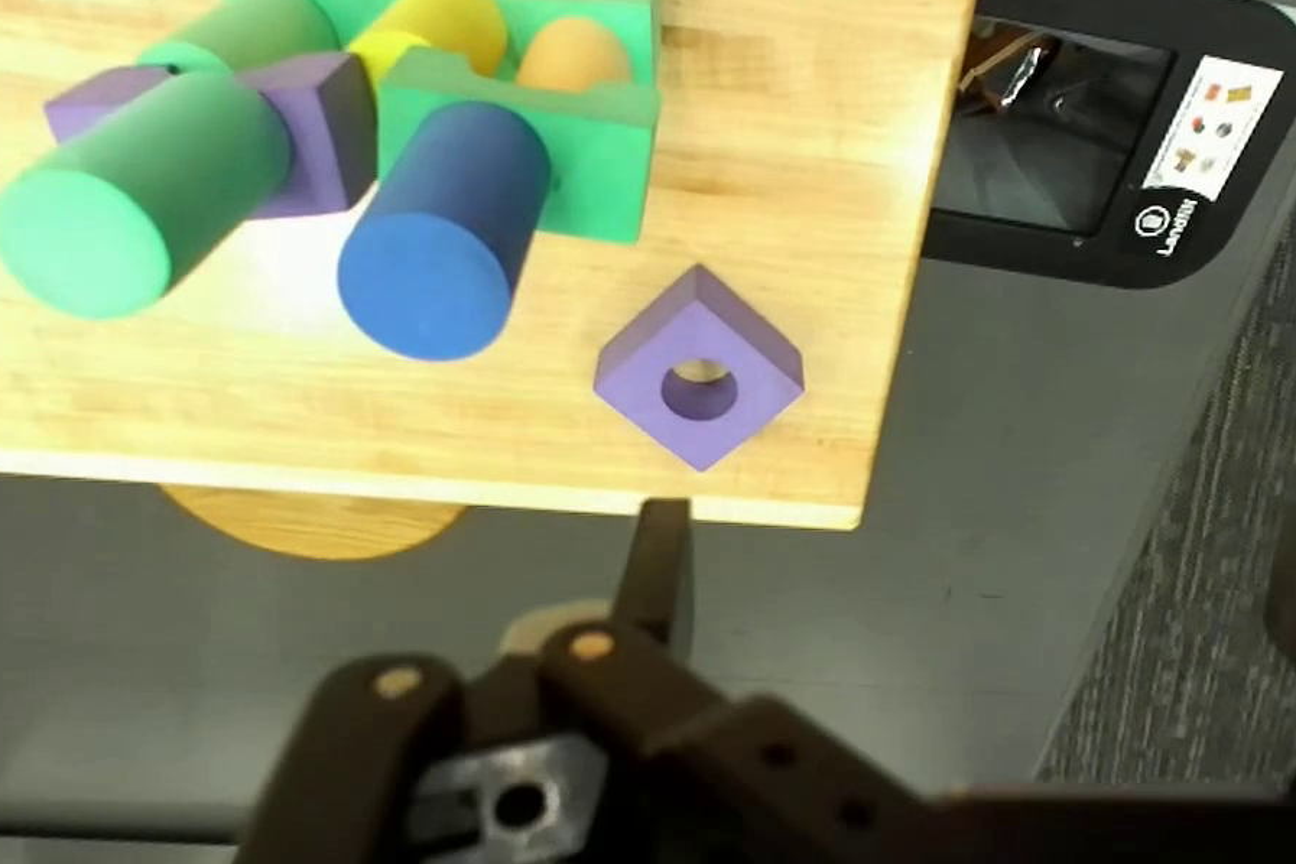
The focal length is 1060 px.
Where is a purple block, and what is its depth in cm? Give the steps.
Location: (702, 415)
Edges: (639, 314), (757, 431)
Span in the image = sqrt((757 - 639)**2 + (431 - 314)**2) = 166 px
Real span ~ 8.2 cm
Distance from the camera = focal length * real span / span in the image = 1060 * 8.2 / 166 = 52.4 cm
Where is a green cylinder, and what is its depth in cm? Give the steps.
Location: (117, 213)
Edges: (95, 128), (196, 263)
Span in the image = sqrt((196 - 95)**2 + (263 - 128)**2) = 169 px
Real span ~ 3.8 cm
Distance from the camera = focal length * real span / span in the image = 1060 * 3.8 / 169 = 23.8 cm
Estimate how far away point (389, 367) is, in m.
0.555
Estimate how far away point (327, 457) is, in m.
0.585
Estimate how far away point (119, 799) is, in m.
2.161
